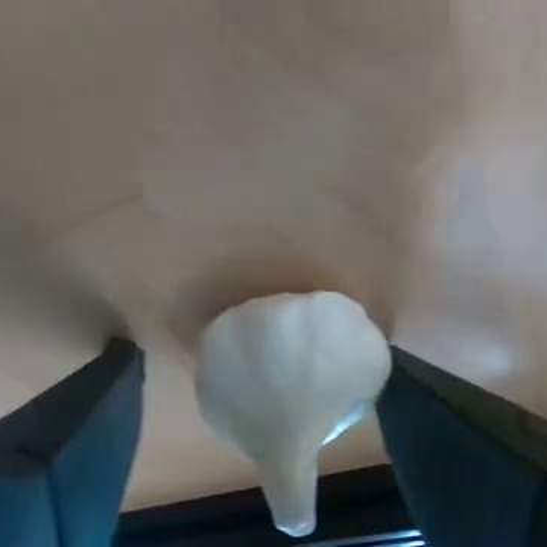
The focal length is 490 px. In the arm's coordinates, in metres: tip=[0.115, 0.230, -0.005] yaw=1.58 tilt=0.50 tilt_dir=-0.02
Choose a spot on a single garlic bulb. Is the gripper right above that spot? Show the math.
Single garlic bulb: at (295, 379)
Where the gripper would land: (264, 360)
Gap right in the image ≈ 0.003 m
Gap up in the image ≈ 0.021 m (measured in the arm's xy plane; from this camera angle, the point appears below the landing spot)
Image right, in the arm's axes = (cos(yaw), sin(yaw)) = (cos(1.58), sin(1.58)) = (-0.009, 1.000)
Image up, in the arm's axes = (-sin(yaw), cos(yaw)) = (-1.000, -0.009)
Move = gap right * image right + gap up * image up = 0.003 * (-0.009, 1.000) + 0.021 * (-1.000, -0.009) = (-0.021, 0.003) m
New position = tip + move = (0.115, 0.230) + (-0.021, 0.003) = (0.094, 0.233) m
Length of the move = sqrt((-0.021)^2 + 0.003^2) = 0.021 m
Lined up (within 0.02 m)? 0.021 >= 0.02, so no
